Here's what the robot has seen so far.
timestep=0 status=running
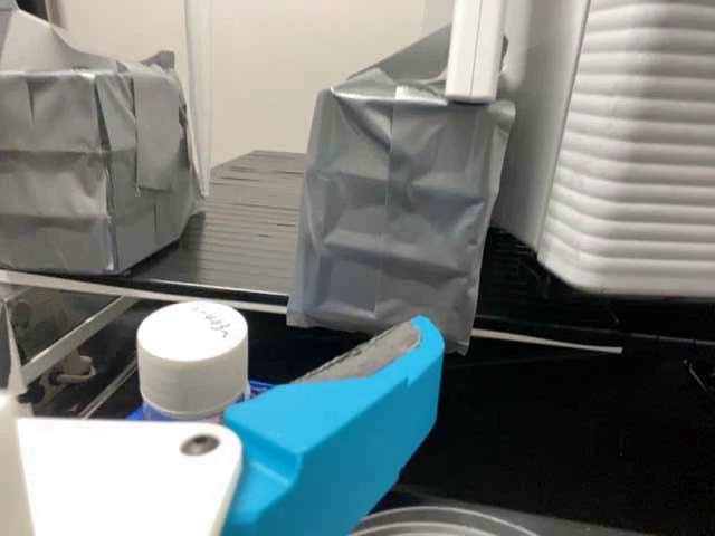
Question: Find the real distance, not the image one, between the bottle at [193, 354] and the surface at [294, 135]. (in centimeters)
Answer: Roughly 76.9 cm in a straight line.

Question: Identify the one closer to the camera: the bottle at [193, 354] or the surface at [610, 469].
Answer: Should be the bottle at [193, 354].

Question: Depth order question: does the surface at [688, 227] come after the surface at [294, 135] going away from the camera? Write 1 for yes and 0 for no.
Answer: 0

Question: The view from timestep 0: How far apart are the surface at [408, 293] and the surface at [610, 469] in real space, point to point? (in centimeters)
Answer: 25.0 cm or so.

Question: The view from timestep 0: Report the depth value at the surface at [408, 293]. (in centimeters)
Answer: That's 24.0 cm.

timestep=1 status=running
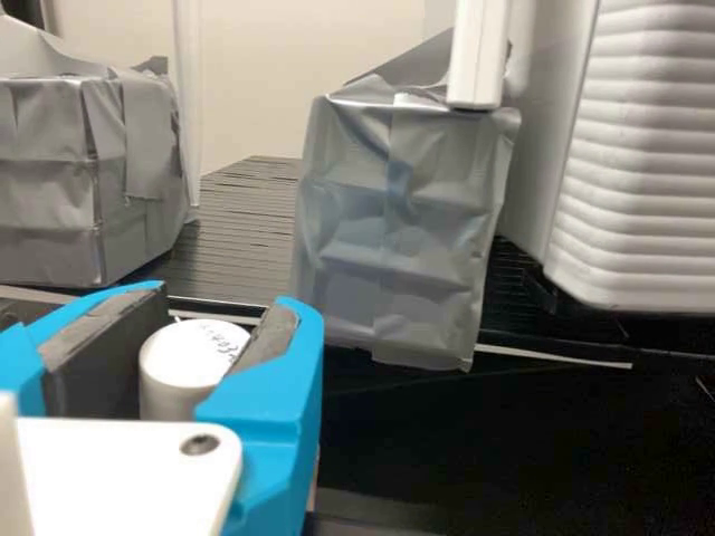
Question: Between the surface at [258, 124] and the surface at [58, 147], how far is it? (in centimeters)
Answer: They're about 65.7 cm apart.

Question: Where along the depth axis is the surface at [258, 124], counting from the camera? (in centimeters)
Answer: About 88.0 cm.

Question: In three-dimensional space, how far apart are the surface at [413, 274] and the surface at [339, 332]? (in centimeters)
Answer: Roughly 4.9 cm.

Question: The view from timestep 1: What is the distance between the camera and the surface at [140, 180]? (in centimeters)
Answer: Approximately 29.8 cm.

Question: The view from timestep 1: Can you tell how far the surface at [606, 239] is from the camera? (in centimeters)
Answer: 18.6 cm from the camera.

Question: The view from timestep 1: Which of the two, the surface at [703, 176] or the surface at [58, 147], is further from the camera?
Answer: The surface at [58, 147], it's more distant.

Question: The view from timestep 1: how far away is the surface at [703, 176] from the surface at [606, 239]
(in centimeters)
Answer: 3.7 cm or so.

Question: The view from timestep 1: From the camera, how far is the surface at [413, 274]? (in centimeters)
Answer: Roughly 22.2 cm from the viewpoint.

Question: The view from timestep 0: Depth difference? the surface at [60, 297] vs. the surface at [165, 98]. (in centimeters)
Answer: Estimated 6.6 cm.

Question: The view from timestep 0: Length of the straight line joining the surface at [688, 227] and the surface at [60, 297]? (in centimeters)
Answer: Roughly 41.9 cm in a straight line.

